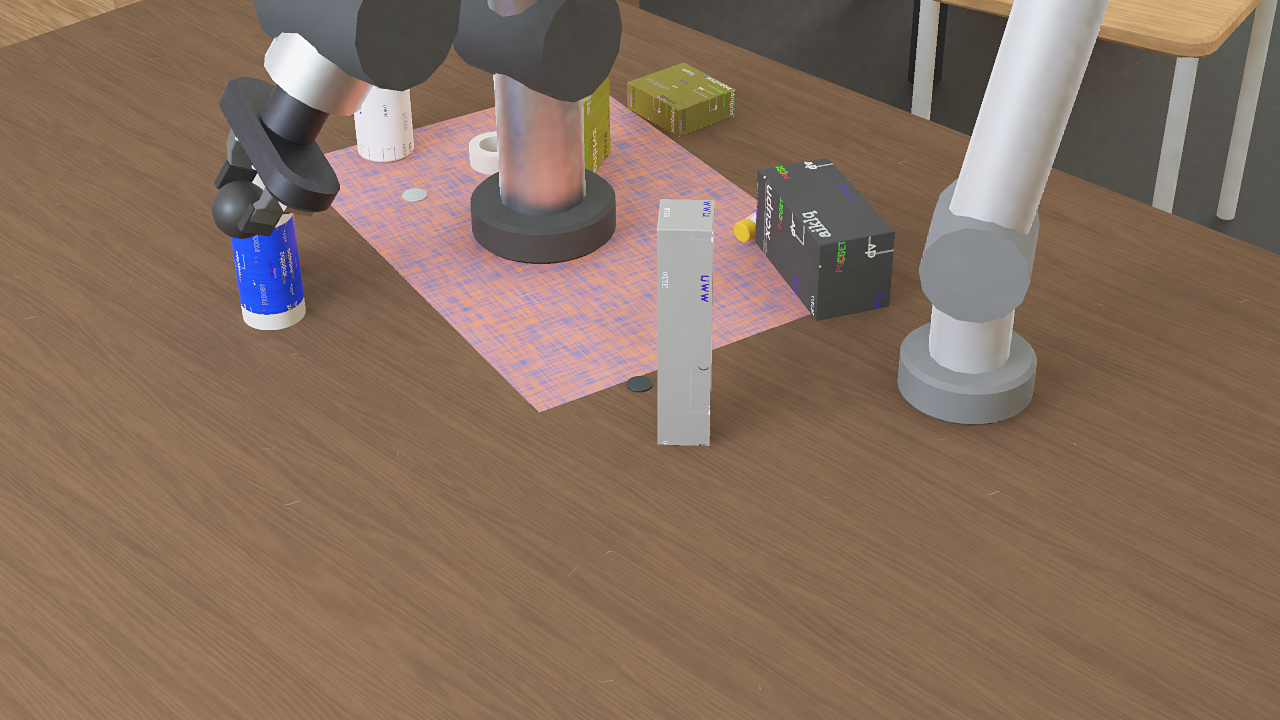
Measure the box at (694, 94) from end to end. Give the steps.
Real size ≈ 9.0 cm
Endpoints: (638, 114), (725, 84)
Apparent size = √((725 − 638)² + (114 − 84)²) = 92 px
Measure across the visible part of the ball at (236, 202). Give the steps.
Real size ≈ 4.1 cm
Endpoints: (231, 236), (240, 180)
Apparent size = √((240 − 231)² + (236 − 180)²) = 57 px
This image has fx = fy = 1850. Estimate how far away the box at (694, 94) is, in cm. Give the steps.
Depth = focal length × real size / apparent size = 1850 × 9.0 / 92 = 181.0 cm
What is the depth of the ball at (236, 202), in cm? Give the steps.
Depth = focal length × real size / apparent size = 1850 × 4.1 / 57 = 133.1 cm
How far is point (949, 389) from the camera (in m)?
1.374
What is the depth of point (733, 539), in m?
1.282
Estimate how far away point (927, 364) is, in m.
1.396
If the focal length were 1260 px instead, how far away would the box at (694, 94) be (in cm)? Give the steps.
Depth = focal length × real size / apparent size = 1260 × 9.0 / 92 = 123.3 cm
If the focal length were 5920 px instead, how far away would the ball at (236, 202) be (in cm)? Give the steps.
Depth = focal length × real size / apparent size = 5920 × 4.1 / 57 = 425.8 cm
